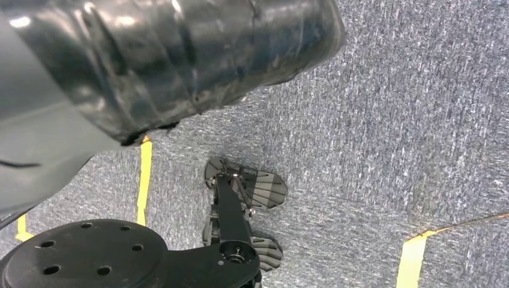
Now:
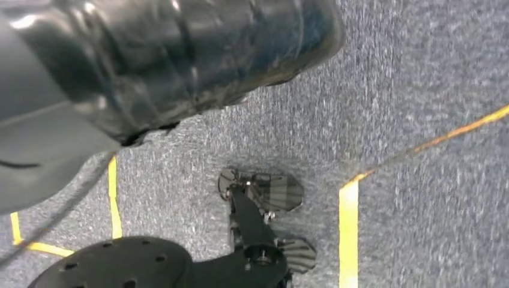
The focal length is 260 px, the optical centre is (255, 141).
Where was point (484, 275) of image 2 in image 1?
out of view
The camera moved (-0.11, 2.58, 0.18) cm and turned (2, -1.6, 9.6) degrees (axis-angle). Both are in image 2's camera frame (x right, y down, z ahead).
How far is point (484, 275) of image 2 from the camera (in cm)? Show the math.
Same point in image 1: out of view, so can't triangulate
Estimated depth ≈ 19.9 cm
